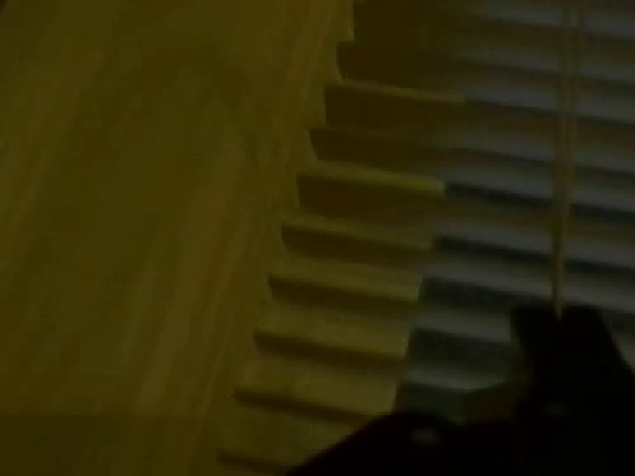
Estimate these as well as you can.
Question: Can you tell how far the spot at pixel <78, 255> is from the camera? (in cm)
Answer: The depth is 28.1 centimetres.

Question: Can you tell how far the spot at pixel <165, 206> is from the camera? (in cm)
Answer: The depth is 28.8 centimetres.

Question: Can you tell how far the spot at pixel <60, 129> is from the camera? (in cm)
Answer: The depth is 30.0 centimetres.

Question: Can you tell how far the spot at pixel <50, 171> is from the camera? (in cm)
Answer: The depth is 29.7 centimetres.

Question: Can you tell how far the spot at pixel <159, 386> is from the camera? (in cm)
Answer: The depth is 26.1 centimetres.

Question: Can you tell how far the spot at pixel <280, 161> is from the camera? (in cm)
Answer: The depth is 29.9 centimetres.

